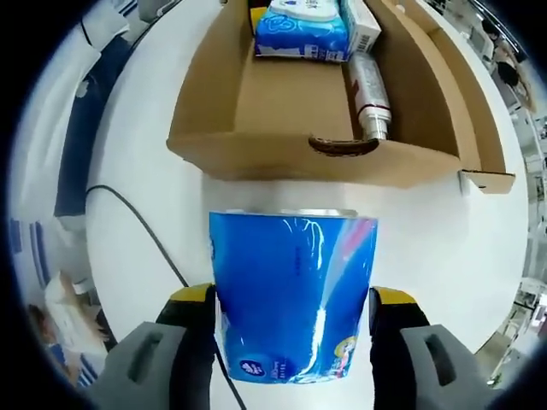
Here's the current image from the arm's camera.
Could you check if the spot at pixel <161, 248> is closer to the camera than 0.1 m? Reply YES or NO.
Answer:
NO.
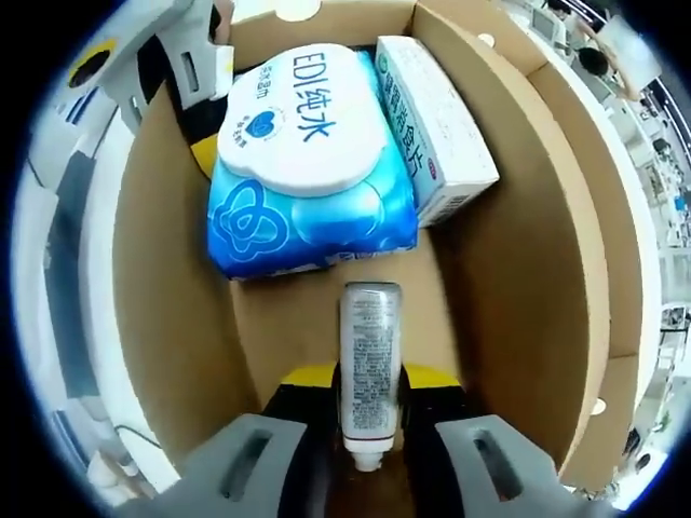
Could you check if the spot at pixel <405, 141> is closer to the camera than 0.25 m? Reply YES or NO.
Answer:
YES.
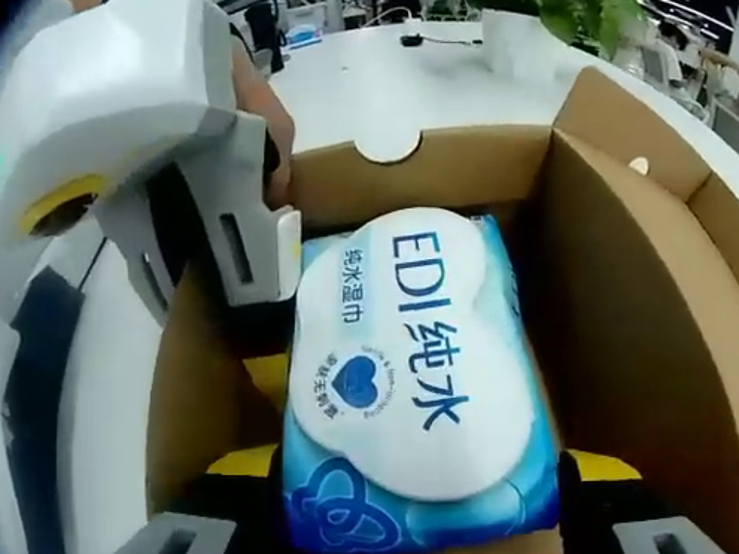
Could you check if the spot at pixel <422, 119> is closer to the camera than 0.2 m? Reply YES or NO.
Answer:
NO.
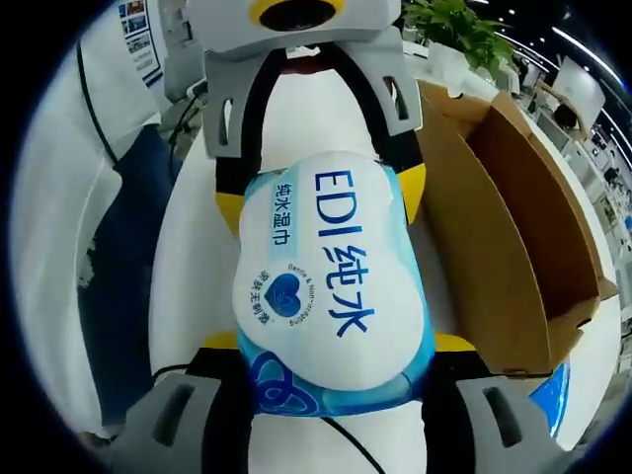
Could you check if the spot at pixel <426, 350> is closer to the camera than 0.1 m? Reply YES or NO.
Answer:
YES.
